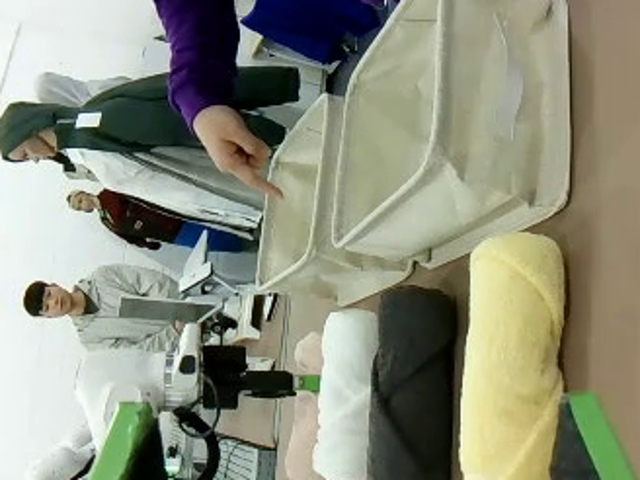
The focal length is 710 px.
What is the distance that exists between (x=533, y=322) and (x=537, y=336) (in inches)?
0.42

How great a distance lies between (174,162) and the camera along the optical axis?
7.408 ft

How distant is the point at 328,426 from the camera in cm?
82.9

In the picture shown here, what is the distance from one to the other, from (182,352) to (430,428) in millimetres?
405

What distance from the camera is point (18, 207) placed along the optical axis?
569.1 centimetres

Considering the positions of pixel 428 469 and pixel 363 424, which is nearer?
pixel 428 469

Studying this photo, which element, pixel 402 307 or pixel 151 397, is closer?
pixel 402 307

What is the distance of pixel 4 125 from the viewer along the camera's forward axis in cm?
230.7

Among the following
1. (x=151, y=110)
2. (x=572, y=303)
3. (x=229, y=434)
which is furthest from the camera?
(x=229, y=434)

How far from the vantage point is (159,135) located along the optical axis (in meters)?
2.20

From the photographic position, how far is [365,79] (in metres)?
0.81

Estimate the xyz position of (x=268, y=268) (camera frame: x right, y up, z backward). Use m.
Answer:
(-0.078, -0.043, -1.066)

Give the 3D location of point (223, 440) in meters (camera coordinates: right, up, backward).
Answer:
(-0.400, -0.813, -2.798)

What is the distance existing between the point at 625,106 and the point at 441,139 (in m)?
0.15

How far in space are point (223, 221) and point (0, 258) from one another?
377.1 cm

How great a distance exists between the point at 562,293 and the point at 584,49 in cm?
21.7

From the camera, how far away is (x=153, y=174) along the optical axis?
7.508 ft

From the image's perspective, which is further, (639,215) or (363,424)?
(363,424)

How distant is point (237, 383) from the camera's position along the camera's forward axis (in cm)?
96.9

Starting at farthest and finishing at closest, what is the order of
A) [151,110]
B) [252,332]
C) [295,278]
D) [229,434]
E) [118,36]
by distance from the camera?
[118,36] → [229,434] → [252,332] → [151,110] → [295,278]

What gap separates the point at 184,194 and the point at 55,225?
3.84 m

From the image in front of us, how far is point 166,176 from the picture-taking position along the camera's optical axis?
89.57 inches

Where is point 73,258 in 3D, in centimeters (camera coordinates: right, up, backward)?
(-206.1, -15.6, -567.3)
